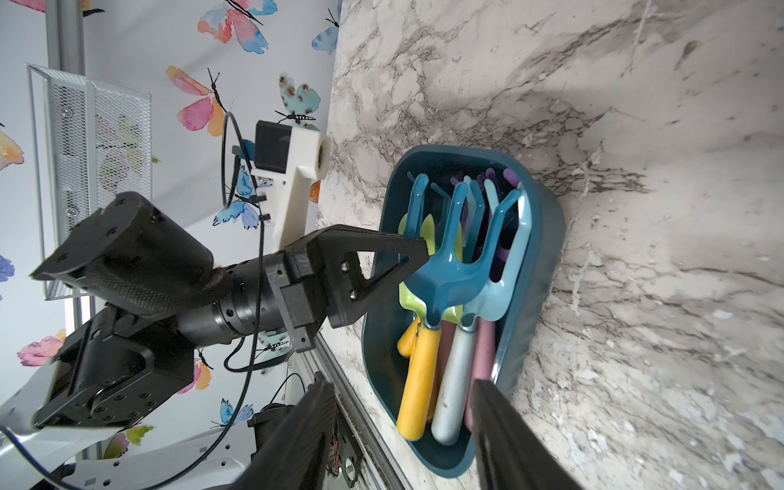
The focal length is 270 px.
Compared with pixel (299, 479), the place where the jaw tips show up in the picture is higher.
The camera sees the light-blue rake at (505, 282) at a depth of 20.1 centimetres.
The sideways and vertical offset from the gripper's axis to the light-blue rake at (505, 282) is 8.1 centimetres to the right and 2.6 centimetres down.
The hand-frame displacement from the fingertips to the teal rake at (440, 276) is 3.4 centimetres to the right, 2.3 centimetres down and 11.0 centimetres forward.
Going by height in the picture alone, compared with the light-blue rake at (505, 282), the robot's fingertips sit lower.
